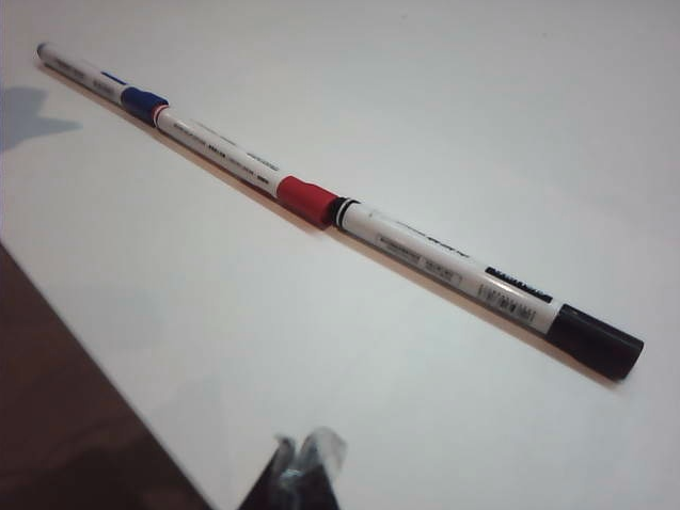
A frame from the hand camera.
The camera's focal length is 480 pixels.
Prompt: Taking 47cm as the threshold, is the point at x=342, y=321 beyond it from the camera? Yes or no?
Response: No.

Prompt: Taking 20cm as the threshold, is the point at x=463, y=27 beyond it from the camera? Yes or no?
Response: Yes.

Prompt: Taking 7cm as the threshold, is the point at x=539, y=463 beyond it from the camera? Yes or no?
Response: Yes.

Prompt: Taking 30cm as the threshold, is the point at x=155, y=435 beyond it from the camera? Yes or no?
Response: No.

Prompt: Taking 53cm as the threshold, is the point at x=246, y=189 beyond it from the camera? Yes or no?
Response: No.

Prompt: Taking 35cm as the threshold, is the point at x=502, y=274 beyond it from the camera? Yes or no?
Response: No.

